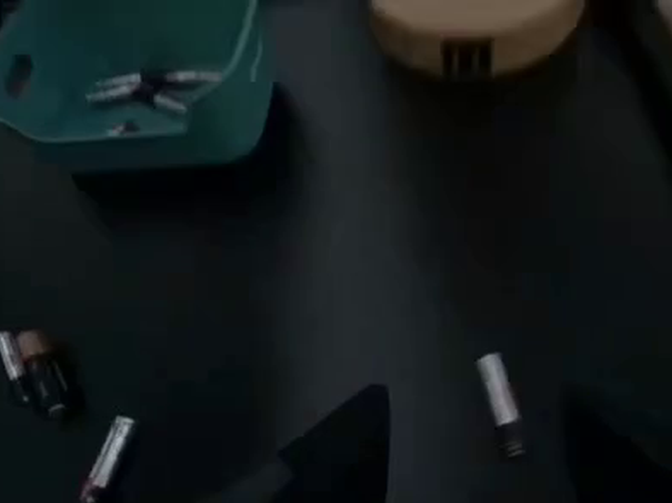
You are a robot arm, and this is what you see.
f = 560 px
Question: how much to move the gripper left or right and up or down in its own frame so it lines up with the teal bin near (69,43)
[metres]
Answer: 0.229 metres left; 0.091 metres up

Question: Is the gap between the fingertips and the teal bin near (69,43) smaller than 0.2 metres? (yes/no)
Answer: no

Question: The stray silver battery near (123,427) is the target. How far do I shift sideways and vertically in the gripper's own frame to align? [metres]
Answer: 0.144 metres left; 0.081 metres down

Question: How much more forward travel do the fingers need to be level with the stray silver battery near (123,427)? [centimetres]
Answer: approx. 11.8 centimetres

